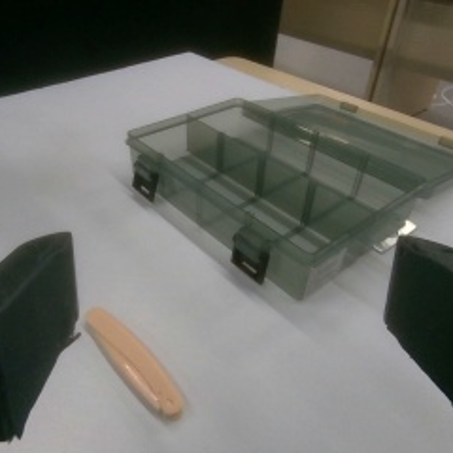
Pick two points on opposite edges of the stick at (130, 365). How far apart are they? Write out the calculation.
Actual span: about 1.8 cm
Endpoints: (121, 374), (148, 351)
Span in pixels = sqrt((148 - 121)^2 + (374 - 351)^2) = 35 px
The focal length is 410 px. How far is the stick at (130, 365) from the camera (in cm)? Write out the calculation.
Depth = focal length * actual span / span in pixels = 410 * 1.8 / 35 = 21.1 cm
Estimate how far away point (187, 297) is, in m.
0.256
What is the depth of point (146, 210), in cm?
32.7
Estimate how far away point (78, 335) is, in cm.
23.1
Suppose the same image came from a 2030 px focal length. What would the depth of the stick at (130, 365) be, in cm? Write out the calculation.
Depth = focal length * actual span / span in pixels = 2030 * 1.8 / 35 = 104.4 cm
